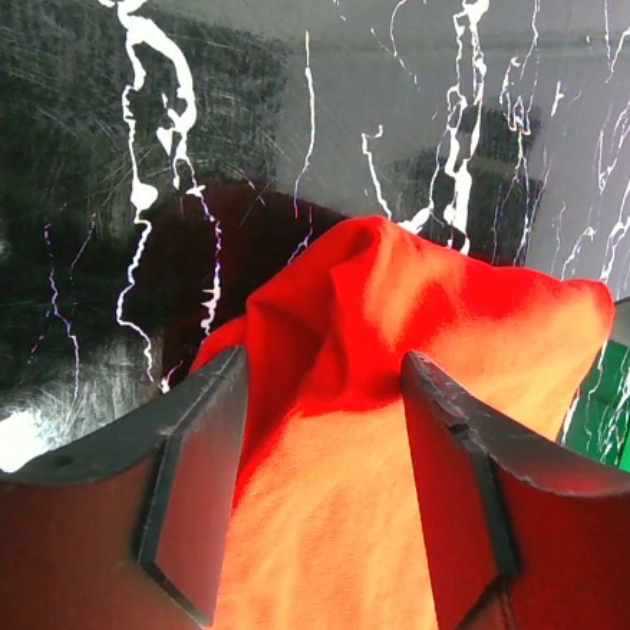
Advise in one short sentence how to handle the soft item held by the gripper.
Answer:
Keep a firm grip on the fabric and move it gently so it doesn't slip or snag.
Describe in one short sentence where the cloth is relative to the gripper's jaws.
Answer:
The cloth is between the gripper's two jaws.
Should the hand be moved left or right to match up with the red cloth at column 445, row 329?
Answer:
Right
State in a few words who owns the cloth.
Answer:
Can't tell from the photo.
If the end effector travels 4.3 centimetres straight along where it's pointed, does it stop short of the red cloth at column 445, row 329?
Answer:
No
